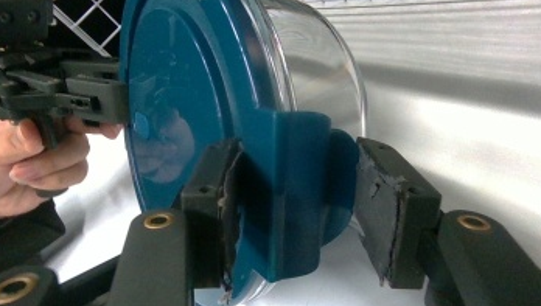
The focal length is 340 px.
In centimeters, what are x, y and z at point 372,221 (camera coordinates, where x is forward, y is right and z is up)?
(8.8, 2.6, -1.8)

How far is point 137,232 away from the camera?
0.206 ft

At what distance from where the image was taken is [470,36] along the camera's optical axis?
18.5 cm

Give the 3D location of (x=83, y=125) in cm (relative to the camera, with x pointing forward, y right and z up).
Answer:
(25.1, -14.2, 2.1)

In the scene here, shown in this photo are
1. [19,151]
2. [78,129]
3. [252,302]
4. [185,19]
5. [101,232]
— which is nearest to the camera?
[185,19]

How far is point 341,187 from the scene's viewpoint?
0.102 meters

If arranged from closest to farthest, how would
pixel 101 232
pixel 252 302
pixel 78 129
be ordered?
pixel 252 302
pixel 78 129
pixel 101 232

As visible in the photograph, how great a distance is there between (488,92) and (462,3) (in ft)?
0.247

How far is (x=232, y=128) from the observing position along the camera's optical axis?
100 mm

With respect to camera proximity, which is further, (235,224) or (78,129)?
(78,129)

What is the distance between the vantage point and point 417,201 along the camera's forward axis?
71 millimetres

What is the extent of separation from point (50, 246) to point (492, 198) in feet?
1.272

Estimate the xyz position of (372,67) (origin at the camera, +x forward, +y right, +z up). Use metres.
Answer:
(0.213, 0.064, 0.054)

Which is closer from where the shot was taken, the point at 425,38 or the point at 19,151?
the point at 425,38

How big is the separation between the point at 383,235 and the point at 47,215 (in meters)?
0.343

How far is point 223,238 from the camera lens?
72 mm

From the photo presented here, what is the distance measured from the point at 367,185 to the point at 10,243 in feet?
1.134

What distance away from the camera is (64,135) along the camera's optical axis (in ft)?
0.834

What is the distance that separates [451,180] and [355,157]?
0.070 meters

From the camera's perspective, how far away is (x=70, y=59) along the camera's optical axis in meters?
0.244

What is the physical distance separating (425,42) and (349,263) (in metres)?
0.135

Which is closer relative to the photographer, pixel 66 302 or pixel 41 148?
pixel 66 302

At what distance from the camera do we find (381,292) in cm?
14.6
